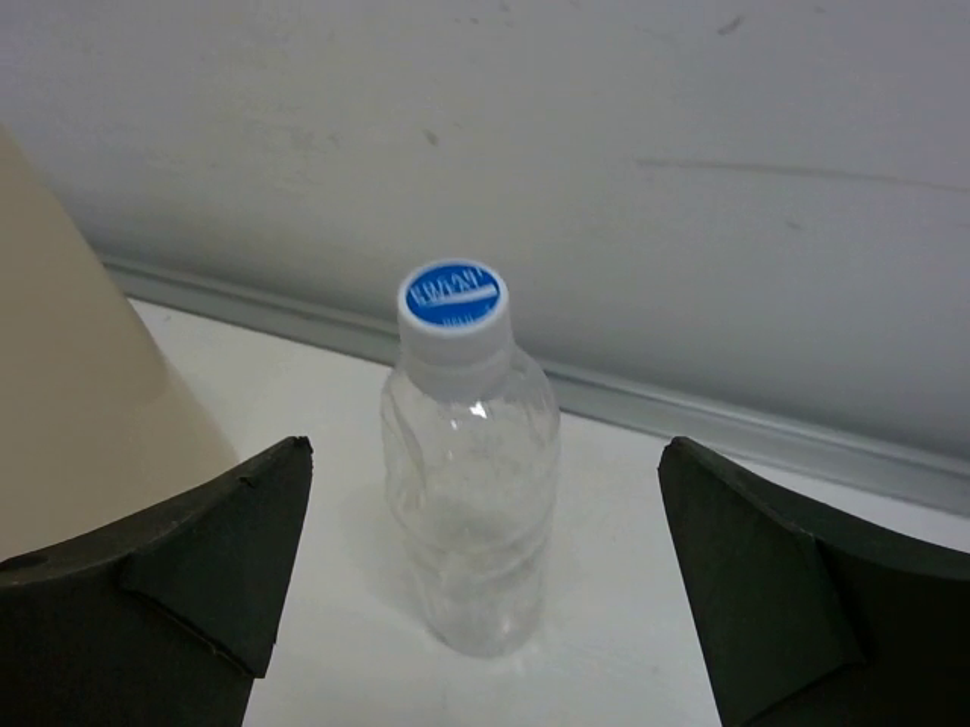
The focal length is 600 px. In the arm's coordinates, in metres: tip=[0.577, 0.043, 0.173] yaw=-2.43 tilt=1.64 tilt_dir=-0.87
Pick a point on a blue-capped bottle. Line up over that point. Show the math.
Blue-capped bottle: pixel (470, 412)
Where the gripper would land: (514, 691)
Offset right in the image ≈ -0.005 m
Offset up in the image ≈ 0.024 m
Image right, in the arm's axes = (cos(yaw), sin(yaw)) = (cos(-2.43), sin(-2.43)) = (-0.757, -0.653)
Image up, in the arm's axes = (-sin(yaw), cos(yaw)) = (0.653, -0.757)
Move = offset right * image right + offset up * image up = -0.005 * (-0.757, -0.653) + 0.024 * (0.653, -0.757) = (0.019, -0.015) m
Target = tip + move = (0.577, 0.043) + (0.019, -0.015) = (0.596, 0.028) m
Distance to move = sqrt(0.019^2 + (-0.015)^2) = 0.024 m
Lined up before the move (within 0.02 m)? 0.024 >= 0.02, so no
